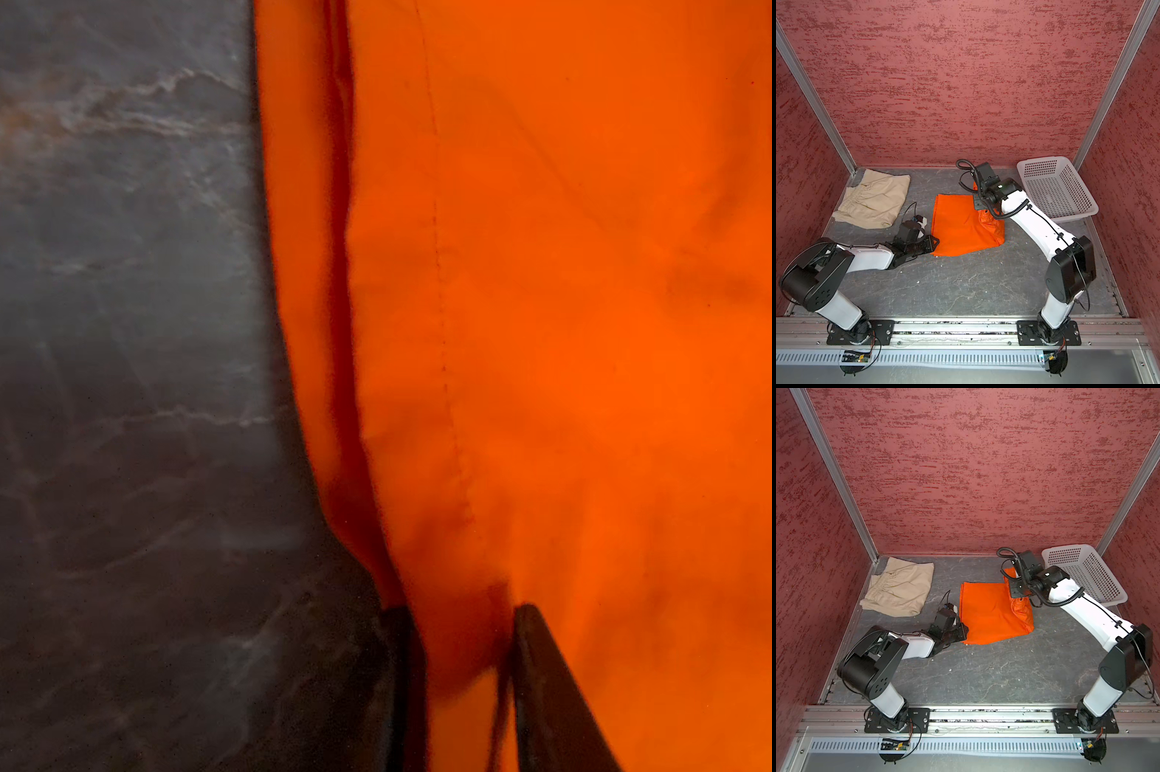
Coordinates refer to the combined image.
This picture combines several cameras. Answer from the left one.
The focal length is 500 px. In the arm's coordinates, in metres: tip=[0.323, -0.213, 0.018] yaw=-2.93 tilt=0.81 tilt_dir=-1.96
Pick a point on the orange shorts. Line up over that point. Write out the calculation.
Orange shorts: at (601, 295)
Spot straight below the gripper: (456, 639)
Offset right in the picture ≈ 0.037 m
Offset up in the picture ≈ 0.066 m
Picture right, in the arm's axes = (cos(yaw), sin(yaw)) = (cos(-2.93), sin(-2.93)) = (-0.978, -0.210)
Picture up, in the arm's axes = (-sin(yaw), cos(yaw)) = (0.210, -0.978)
Move = offset right × picture right + offset up × picture up = 0.037 × (-0.978, -0.210) + 0.066 × (0.210, -0.978) = (-0.022, -0.072) m
Target = tip + move = (0.323, -0.213) + (-0.022, -0.072) = (0.301, -0.285) m
Distance to move = √((-0.022)² + (-0.072)²) = 0.075 m
Already lined up (within 0.02 m)? 0.075 ≥ 0.02, so no
